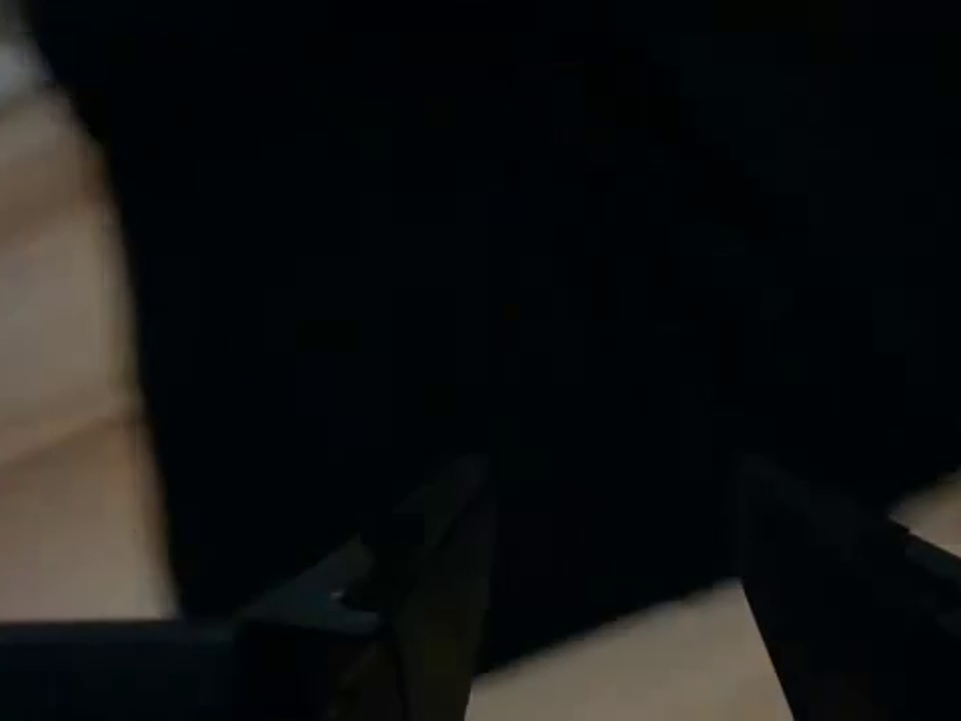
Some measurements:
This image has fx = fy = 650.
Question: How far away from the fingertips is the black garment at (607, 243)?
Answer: That's about 145 millimetres.

